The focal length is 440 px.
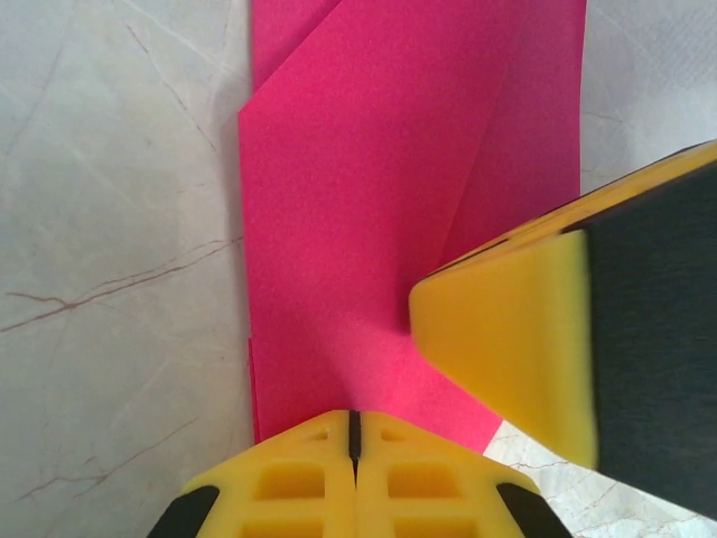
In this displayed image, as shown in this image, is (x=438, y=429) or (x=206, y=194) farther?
(x=438, y=429)

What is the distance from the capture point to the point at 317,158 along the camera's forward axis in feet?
0.278

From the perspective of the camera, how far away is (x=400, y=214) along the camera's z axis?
0.095m

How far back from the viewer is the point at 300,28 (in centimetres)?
8.2

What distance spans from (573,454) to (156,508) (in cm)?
7.0

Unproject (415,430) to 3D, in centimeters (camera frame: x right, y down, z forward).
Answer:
(1.1, 2.9, 7.9)

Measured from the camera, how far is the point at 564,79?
0.122 m

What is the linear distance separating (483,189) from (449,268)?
0.110 feet

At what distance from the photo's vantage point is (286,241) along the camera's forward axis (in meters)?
0.083

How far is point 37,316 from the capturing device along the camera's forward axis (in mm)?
66

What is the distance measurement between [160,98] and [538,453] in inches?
5.29

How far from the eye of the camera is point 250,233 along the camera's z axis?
0.262 feet

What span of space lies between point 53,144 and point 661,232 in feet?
0.279

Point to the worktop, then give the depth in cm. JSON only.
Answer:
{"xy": [112, 224], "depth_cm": 7.0}

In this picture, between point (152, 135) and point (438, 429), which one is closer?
point (152, 135)

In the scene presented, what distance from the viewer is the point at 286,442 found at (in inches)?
2.98

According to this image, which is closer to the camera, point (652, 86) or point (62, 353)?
point (62, 353)

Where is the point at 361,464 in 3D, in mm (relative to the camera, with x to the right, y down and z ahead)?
(1, 30, 68)
